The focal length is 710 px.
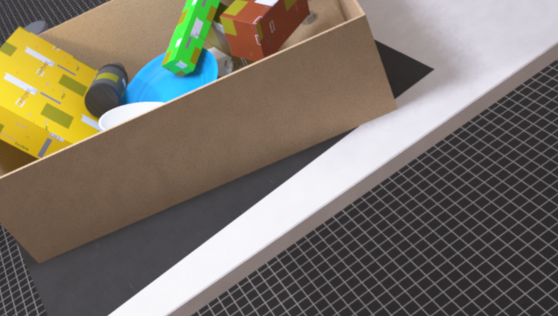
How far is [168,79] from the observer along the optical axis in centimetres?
120.0

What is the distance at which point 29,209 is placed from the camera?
1.028 meters

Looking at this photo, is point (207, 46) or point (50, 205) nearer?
point (50, 205)

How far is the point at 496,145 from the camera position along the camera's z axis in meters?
1.843

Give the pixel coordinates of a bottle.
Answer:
[107,89]

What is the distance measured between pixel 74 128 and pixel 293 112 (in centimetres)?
34.5

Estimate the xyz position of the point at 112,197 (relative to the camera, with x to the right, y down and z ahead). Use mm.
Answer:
(-247, 58, 1043)

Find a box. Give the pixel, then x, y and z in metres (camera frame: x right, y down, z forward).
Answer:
[31,96], at (-0.383, -0.095, 1.088)

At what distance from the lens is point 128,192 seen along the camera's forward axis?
1.044m

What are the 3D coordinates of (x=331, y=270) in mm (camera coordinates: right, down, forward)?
(128, 277, 1748)

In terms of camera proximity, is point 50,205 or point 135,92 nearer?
point 50,205

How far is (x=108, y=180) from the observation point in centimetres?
102.2

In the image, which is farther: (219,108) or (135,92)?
(135,92)

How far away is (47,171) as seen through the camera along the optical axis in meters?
0.992

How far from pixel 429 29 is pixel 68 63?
63.4 centimetres

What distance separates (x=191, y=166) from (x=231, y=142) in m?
0.071

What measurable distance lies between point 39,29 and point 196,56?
1.332 ft

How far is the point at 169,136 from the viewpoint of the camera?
39.21 inches

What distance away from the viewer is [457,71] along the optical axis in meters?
1.055
